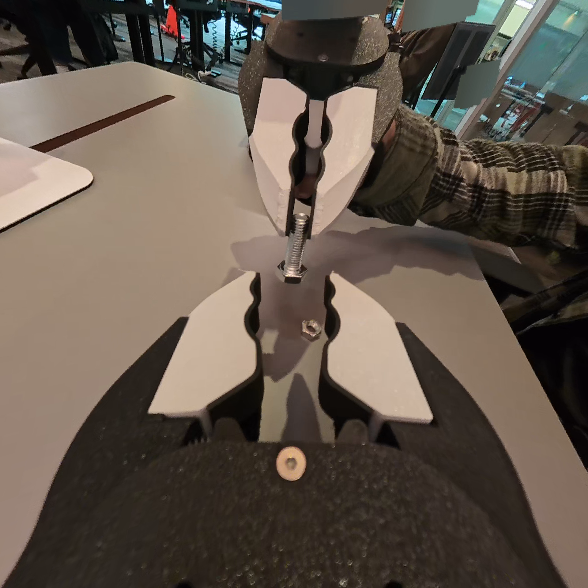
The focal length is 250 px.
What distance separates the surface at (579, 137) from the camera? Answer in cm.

203.0

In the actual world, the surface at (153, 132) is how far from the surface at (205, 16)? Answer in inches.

167.9

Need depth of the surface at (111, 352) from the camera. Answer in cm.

16.9

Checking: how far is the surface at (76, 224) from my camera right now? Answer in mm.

233

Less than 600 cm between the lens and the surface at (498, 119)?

yes

